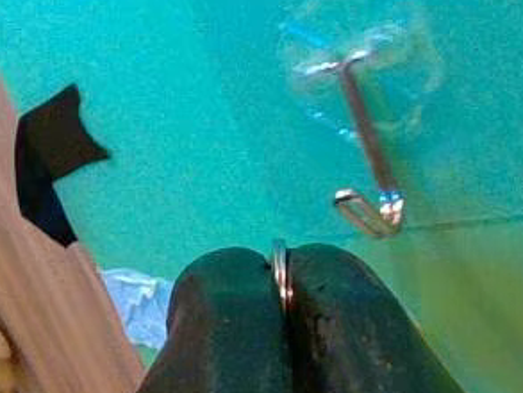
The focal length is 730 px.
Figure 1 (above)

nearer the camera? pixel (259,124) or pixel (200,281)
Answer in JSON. {"answer": "pixel (200,281)"}
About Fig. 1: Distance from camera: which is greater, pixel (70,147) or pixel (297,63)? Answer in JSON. {"answer": "pixel (70,147)"}
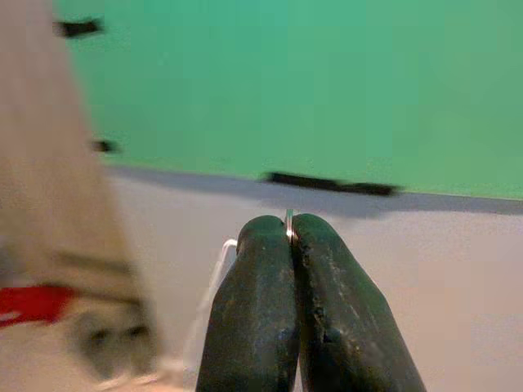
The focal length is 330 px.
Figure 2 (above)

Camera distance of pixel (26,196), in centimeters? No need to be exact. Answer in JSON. {"answer_cm": 85}
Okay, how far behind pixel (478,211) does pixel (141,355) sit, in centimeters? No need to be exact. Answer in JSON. {"answer_cm": 47}
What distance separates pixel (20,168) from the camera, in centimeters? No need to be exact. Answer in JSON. {"answer_cm": 81}
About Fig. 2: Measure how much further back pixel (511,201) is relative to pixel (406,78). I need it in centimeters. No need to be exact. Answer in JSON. {"answer_cm": 5}
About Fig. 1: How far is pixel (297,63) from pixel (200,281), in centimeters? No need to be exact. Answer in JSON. {"answer_cm": 5}
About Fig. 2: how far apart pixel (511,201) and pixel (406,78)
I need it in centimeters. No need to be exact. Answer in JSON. {"answer_cm": 20}
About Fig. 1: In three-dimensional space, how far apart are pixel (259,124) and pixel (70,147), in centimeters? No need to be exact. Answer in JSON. {"answer_cm": 7}
